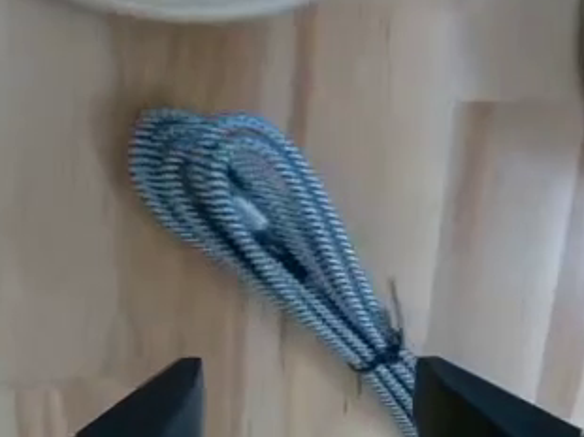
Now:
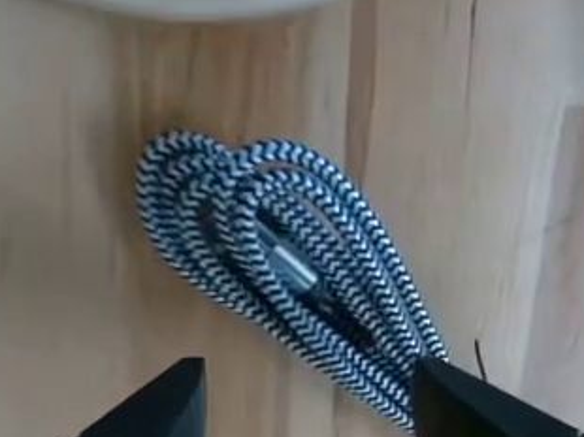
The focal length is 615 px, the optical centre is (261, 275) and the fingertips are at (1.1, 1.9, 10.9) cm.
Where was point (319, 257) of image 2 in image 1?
[268, 203]
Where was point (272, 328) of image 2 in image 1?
[235, 262]
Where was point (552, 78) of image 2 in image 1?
[445, 79]
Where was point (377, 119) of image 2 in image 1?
[315, 103]
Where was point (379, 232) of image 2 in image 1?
[316, 188]
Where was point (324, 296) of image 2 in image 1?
[272, 236]
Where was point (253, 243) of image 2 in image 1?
[219, 190]
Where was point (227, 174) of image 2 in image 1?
[200, 136]
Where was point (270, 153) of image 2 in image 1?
[234, 121]
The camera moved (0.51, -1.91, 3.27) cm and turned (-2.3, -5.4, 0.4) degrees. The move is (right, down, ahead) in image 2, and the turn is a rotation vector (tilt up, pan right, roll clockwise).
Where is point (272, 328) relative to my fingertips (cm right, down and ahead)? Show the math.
In image 1: (235, 262)
Lens distortion: small
Corrected for the turn = (235, 262) rotated by (2.3, 5.4, -0.4) degrees = (293, 237)
Parallax in y = 237 - 328 = -91 px
Pixels from centre = 237 - 275 = -38 px
Depth = (focal length × move down - pixels from centre × move ahead) / parallax = (615 × (-1.91) - (-38) × 3.27) / (-91) = (-1174.65 - (-124.26)) / (-91) = -1050.39 / (-91) = 11.5 cm
Right of the camera = (x - centre x) × depth / focal length = (272 - 261) × 11.5 / 615 = 0.2 cm
Down from the camera = (y - centre y) × depth / focal length = (328 - 275) × 11.5 / 615 = 1.0 cm
From the fingertips = (right, down, depth) - fingertips = (0.2, 1.0, 11.5) - (1.1, 1.9, 10.9) = (-0.9, -0.9, 0.6) cm
Between the fingers? maybe
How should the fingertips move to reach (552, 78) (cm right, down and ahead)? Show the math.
In image 1: (445, 79)
Lens distortion: small
Corrected for the turn = (445, 79) rotated by (2.3, 5.4, -0.4) degrees = (512, 43)
Parallax in x = 512 - 552 = -40 px
Pixels from centre = 512 - 261 = 251 px
Depth = (focal length × move right - pixels from centre × move ahead) / parallax = (615 × 0.51 - 251 × 3.27) / (-40) = (313.65 - 820.77) / (-40) = -507.12 / (-40) = 12.7 cm
Right of the camera = (x - centre x) × depth / focal length = (552 - 261) × 12.7 / 615 = 6.0 cm
Down from the camera = (y - centre y) × depth / focal length = (78 - 275) × 12.7 / 615 = -4.1 cm
From the fingertips = (right, down, depth) - fingertips = (6.0, -4.1, 12.7) - (1.1, 1.9, 10.9) = (4.9, -6.0, 1.8) cm
Between the fingers? no
